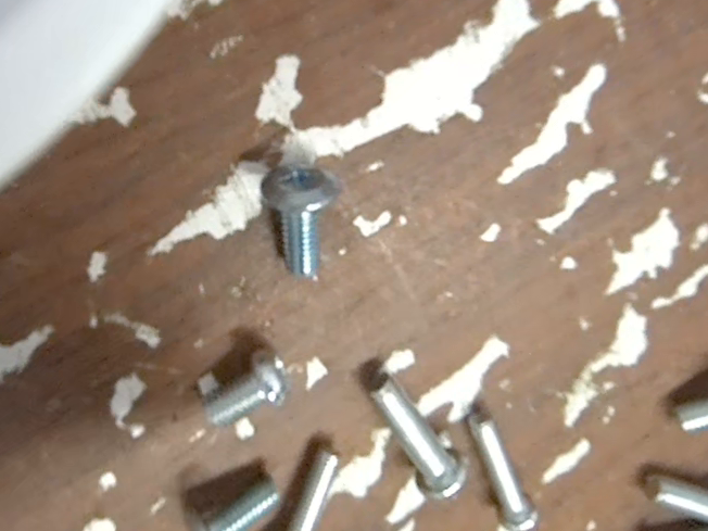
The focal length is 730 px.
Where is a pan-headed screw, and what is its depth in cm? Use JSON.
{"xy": [435, 464], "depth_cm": 12.5}
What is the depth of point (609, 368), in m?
0.14
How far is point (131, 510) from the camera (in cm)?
12.1
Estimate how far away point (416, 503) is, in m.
0.13
